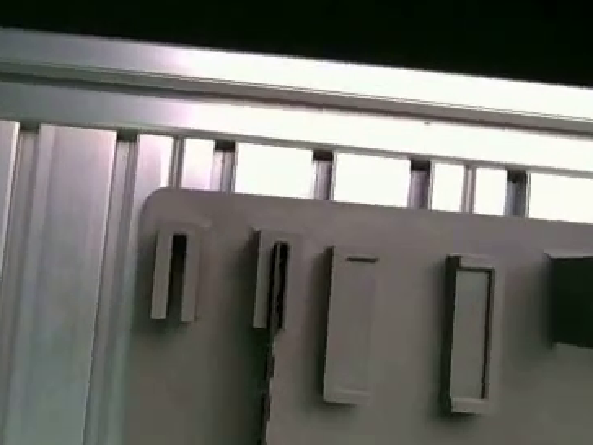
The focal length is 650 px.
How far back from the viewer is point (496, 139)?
0.273 m

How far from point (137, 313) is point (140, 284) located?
1.1cm

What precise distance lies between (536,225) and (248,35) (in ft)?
2.749

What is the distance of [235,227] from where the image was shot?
0.249m

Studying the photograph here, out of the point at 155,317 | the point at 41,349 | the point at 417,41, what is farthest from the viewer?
the point at 417,41

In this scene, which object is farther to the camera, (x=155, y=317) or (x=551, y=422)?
(x=551, y=422)

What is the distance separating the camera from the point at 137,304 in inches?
9.60

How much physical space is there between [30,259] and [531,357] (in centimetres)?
20.0

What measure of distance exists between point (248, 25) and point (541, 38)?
477 mm

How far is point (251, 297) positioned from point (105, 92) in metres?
0.100

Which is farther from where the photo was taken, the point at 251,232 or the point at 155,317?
the point at 251,232

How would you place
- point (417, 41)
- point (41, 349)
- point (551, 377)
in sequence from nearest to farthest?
point (41, 349) < point (551, 377) < point (417, 41)

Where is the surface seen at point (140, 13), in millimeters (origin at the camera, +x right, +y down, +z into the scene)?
(-251, -337, 1024)

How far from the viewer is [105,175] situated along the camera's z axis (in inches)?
9.82

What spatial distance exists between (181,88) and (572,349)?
185 mm

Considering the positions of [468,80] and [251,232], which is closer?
[251,232]

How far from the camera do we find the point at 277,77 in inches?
10.25

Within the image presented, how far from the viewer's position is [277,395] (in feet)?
0.813

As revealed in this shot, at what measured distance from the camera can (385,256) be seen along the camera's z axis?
0.840ft

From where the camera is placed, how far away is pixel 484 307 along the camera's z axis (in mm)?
251

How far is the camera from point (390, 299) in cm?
25.5

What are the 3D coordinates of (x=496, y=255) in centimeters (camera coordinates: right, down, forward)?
(7.7, 1.3, 26.2)

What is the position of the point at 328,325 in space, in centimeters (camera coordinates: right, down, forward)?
(1.1, 3.8, 24.1)
